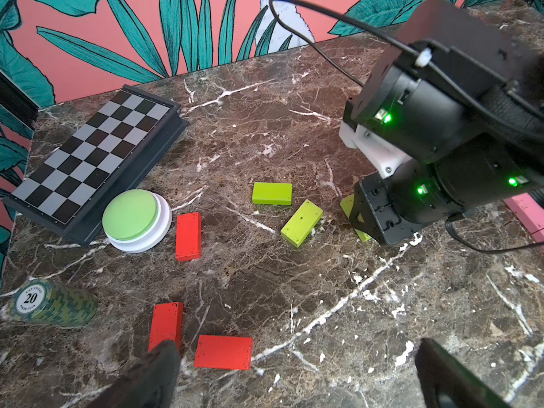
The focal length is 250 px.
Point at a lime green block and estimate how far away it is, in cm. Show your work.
Location: (305, 218)
Endpoints: (288, 241), (316, 205)
Span in pixels = sqrt((316 - 288)^2 + (241 - 205)^2) = 46 px
True span ≈ 6.2 cm
Distance = focal length * true span / span in pixels = 250 * 6.2 / 46 = 33.7 cm
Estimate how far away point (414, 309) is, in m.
0.299
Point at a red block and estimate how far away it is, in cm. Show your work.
Location: (222, 352)
Endpoints: (196, 350), (250, 354)
Span in pixels = sqrt((250 - 196)^2 + (354 - 350)^2) = 54 px
True span ≈ 6.1 cm
Distance = focal length * true span / span in pixels = 250 * 6.1 / 54 = 28.2 cm
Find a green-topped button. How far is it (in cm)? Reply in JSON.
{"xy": [130, 215], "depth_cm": 32.8}
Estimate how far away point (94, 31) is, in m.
0.436
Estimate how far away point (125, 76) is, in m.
0.509
